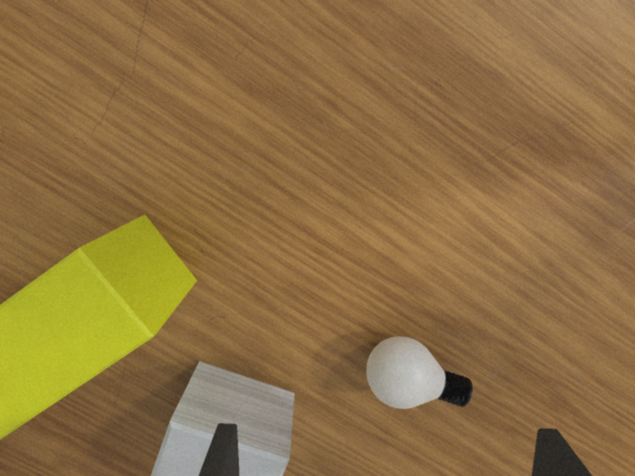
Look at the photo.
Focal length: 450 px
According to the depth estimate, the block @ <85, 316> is 13.1 cm from the camera.
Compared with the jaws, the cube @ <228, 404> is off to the left.
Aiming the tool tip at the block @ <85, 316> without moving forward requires 8.5 cm left and 3.4 cm up.
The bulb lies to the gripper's right.
